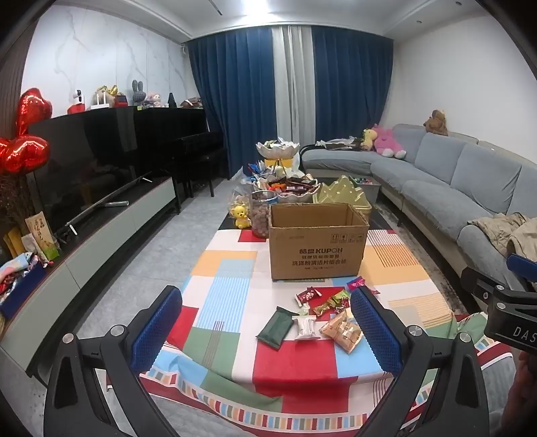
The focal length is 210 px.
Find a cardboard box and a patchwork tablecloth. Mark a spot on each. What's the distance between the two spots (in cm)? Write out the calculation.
Cardboard box: at (317, 240), depth ≈ 44.7 cm
Patchwork tablecloth: at (232, 269), depth ≈ 56.5 cm
Difference in the image plane ≈ 22.6 cm
Depth difference = 56.5 - 44.7 = 11.8 cm
Total distance = √(difference in the image plane² + depth difference²) = √(22.6² + 11.8²) = 25.5 cm
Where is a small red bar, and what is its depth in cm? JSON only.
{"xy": [308, 296], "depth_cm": 43.9}
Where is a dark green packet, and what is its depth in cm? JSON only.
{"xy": [274, 327], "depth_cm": 38.2}
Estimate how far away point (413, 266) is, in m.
0.51
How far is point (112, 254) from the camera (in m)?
1.04
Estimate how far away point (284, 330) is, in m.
0.37
